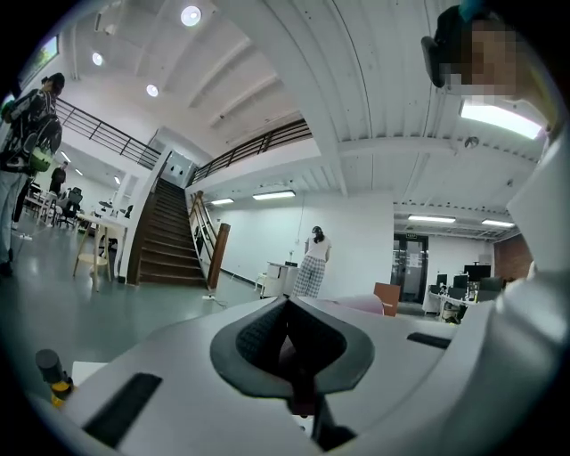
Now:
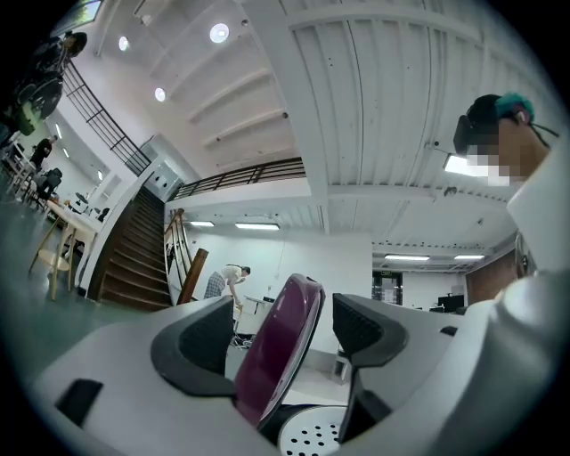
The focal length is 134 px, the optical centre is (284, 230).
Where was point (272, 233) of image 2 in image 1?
[289, 201]
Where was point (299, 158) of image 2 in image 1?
[304, 120]
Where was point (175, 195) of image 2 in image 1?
[192, 180]
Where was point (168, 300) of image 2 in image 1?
[200, 273]
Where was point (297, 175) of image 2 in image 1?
[305, 136]
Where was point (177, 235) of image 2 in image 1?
[201, 216]
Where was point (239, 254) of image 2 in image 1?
[259, 224]
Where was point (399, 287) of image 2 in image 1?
[425, 251]
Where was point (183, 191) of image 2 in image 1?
[199, 174]
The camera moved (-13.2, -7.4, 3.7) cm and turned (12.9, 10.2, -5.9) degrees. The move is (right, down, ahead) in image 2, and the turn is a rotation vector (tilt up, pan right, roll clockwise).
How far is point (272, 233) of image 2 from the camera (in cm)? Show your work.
Same point in image 1: (289, 201)
Lens distortion: small
Corrected for the turn = (289, 201) rotated by (-12.9, -10.2, 5.9) degrees = (266, 231)
Shift in x = 266 − 272 = -6 px, too small to triangulate
Depth by eye ≈ 347.9 cm
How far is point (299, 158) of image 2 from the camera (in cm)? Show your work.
Same point in image 1: (304, 120)
Lens distortion: too large to triangulate
Depth by eye ≈ 276.3 cm
